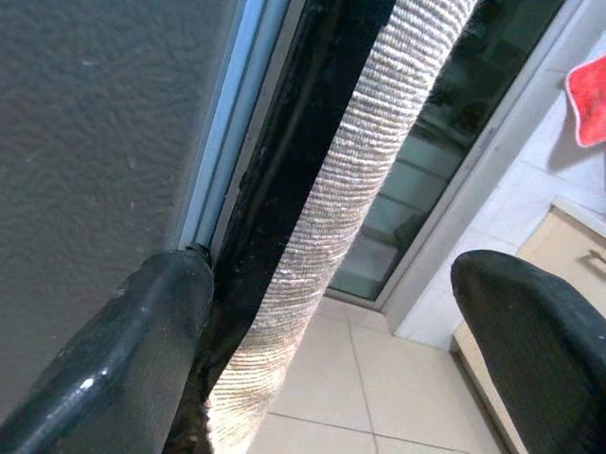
Pixel (x=169, y=323) or pixel (x=543, y=119), which one's closer?
=> pixel (x=169, y=323)
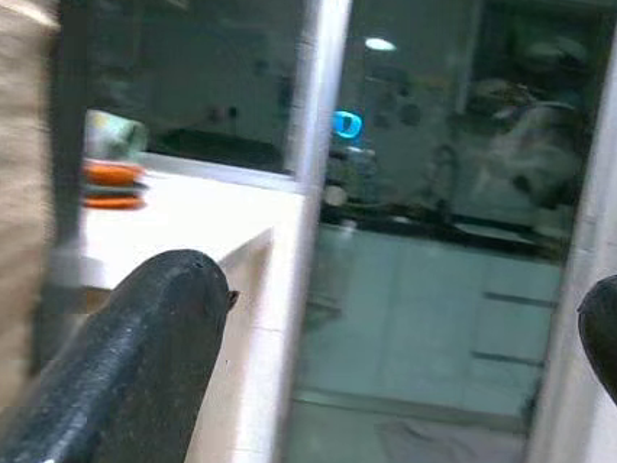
Pixel (x=320, y=32) or pixel (x=120, y=164), which one's closer?
=> pixel (x=120, y=164)
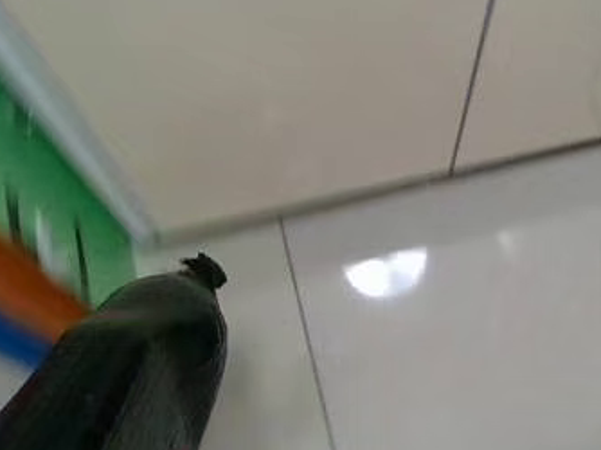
Pixel (x=339, y=314) or pixel (x=94, y=402), which one's closer?
=> pixel (x=94, y=402)
